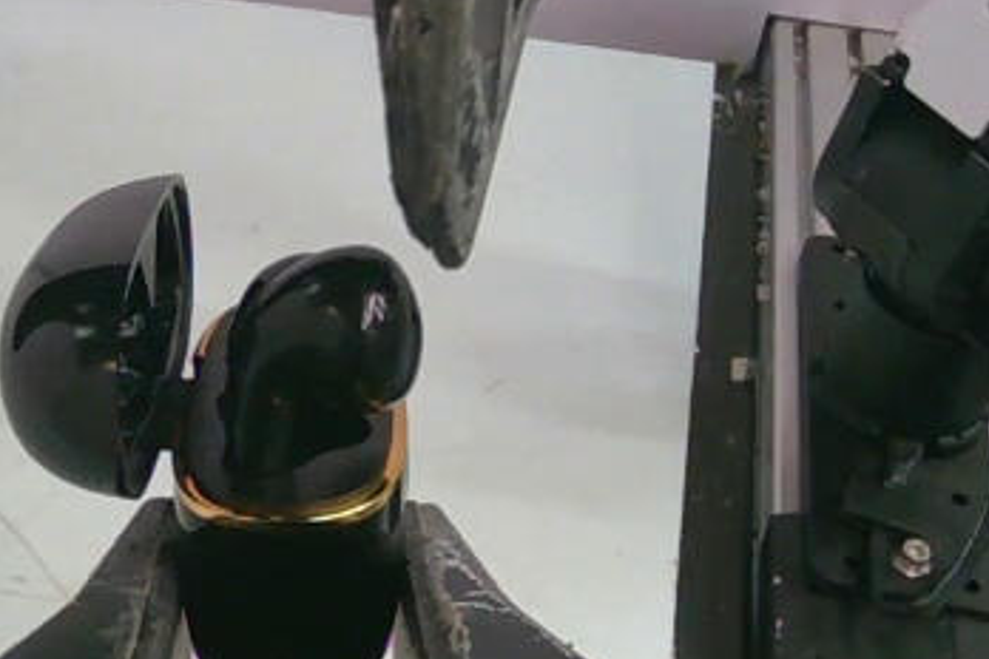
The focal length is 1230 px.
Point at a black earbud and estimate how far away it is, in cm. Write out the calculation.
Location: (328, 325)
Edges: (307, 255), (330, 449)
Apparent span = √((330 − 307)² + (449 − 255)²) = 195 px
True span ≈ 1.7 cm
Depth = focal length × true span / apparent span = 1230 × 1.7 / 195 = 10.7 cm
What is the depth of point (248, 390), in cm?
10.7
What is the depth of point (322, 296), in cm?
10.5
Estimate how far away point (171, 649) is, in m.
0.11
